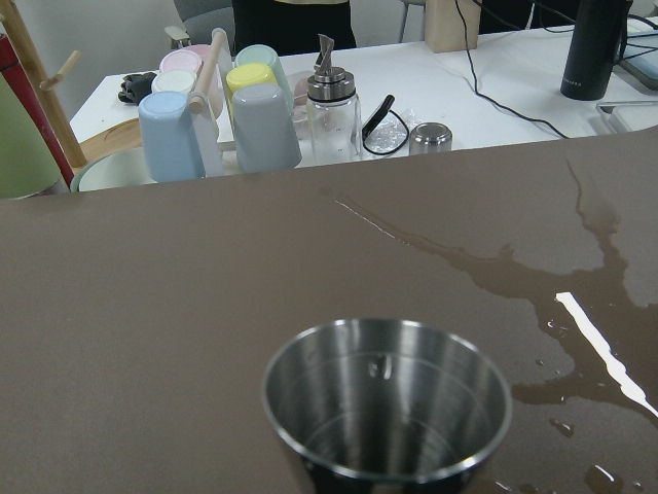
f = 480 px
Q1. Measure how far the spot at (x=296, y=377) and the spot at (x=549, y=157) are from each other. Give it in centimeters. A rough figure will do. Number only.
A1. 37

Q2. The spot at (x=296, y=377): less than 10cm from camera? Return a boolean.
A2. False

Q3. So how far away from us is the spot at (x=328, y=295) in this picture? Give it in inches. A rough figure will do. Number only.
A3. 14

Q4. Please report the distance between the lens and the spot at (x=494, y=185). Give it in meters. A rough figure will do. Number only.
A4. 0.44

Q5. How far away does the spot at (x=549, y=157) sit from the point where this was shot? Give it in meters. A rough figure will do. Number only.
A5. 0.46

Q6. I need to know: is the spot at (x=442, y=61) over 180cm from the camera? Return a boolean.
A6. False

